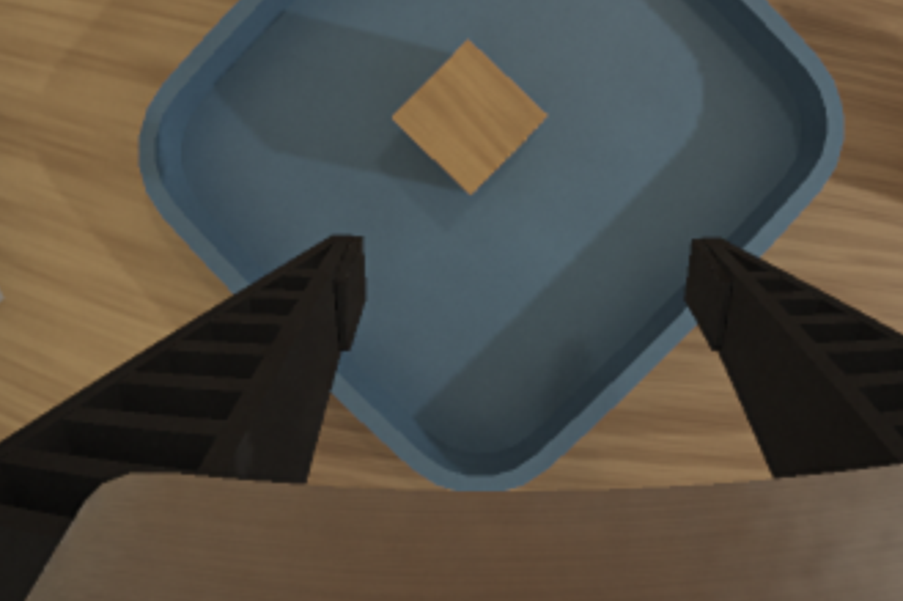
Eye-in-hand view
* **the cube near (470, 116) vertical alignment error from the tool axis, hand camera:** 2 centimeters up
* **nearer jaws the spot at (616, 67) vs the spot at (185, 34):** the spot at (616, 67)
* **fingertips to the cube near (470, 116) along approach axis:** 6 centimeters
